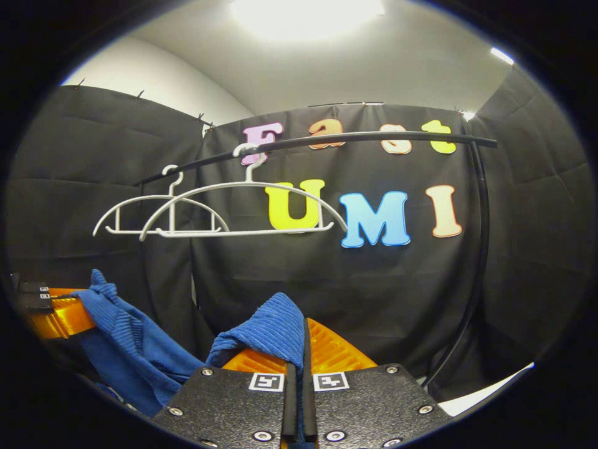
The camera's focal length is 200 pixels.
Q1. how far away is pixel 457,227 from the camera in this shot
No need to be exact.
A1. 79 cm

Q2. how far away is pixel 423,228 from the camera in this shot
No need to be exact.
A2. 85 cm

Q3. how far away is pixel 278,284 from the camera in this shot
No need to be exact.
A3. 95 cm

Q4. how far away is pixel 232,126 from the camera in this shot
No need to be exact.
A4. 120 cm

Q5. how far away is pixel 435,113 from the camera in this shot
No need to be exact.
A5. 88 cm

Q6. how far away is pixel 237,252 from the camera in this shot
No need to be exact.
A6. 100 cm

